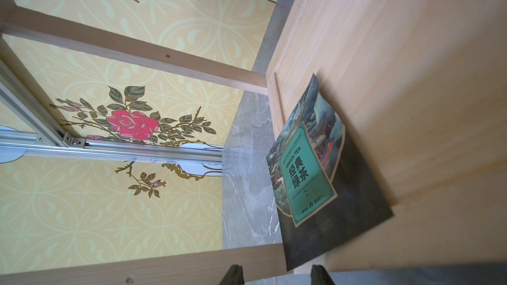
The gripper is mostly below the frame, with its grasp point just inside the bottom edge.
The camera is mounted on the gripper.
Q1. what correction lines the end effector up with the green packet at (329, 198)? horizontal and vertical
I need it in millimeters. Count left and down as positive.
A1. -28, -31

Q2. How should I move — left/right, up/down — so the gripper aims at the green label at (310, 191)? I need it in millimeters. Use signs: + is left and down.
A2. -21, -28

Q3. tcp to the green label at (310, 191) along the approach axis, how far
I need it in millimeters.
A3. 29

Q4. How far must I push the gripper forward so the fingertips line up with the green packet at (329, 198)? I need it in millimeters.
A4. 18

